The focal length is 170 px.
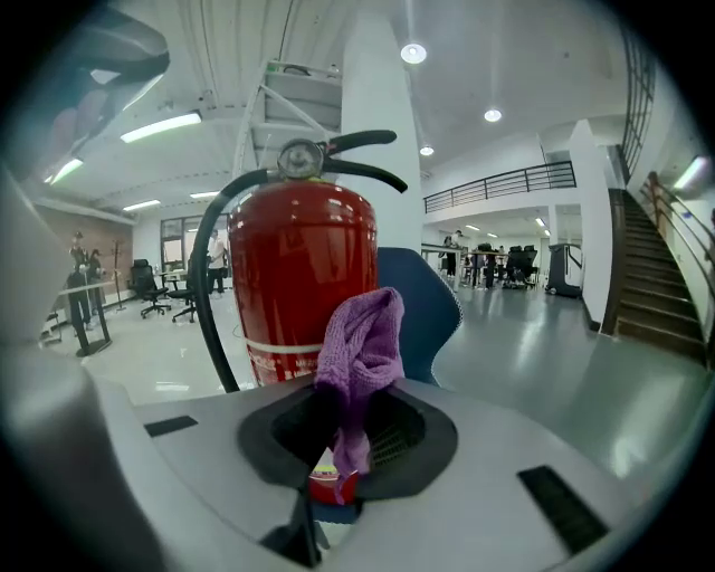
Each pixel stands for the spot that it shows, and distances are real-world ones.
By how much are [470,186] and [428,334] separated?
6.703m

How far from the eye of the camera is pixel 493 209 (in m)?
4.141

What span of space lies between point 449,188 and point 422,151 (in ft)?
5.456

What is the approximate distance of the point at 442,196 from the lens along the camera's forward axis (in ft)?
18.102

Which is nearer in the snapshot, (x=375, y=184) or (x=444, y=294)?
(x=444, y=294)

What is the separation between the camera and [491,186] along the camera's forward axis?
4.067 m

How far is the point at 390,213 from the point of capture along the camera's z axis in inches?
21.57

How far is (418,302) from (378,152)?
0.519 meters

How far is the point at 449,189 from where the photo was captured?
17.204ft

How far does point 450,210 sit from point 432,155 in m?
2.135

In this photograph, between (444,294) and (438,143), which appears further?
(438,143)

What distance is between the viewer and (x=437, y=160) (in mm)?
5079

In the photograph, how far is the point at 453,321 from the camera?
40.1 cm

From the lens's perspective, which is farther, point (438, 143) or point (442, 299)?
point (438, 143)

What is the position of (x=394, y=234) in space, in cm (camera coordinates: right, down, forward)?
(14.1, -18.6, 56.4)

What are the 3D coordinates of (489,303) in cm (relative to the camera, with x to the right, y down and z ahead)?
(172.8, 20.2, 180.9)

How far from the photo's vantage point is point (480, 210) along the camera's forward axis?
4.485 meters
